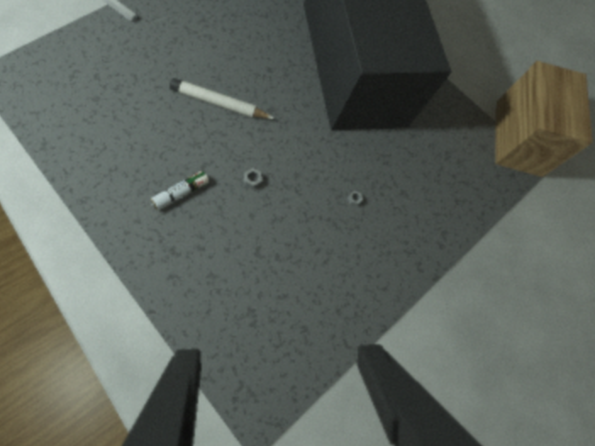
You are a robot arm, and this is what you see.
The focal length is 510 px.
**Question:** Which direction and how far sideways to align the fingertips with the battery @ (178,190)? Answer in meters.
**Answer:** 0.052 m left

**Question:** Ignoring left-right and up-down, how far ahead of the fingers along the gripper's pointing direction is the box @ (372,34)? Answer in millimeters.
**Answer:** 259 mm

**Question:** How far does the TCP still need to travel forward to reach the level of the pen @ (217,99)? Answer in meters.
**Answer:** 0.296 m

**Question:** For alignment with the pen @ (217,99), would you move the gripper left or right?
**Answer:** Left

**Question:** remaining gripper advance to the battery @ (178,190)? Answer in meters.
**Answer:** 0.242 m

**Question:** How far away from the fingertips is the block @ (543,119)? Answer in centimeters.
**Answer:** 34.0 cm

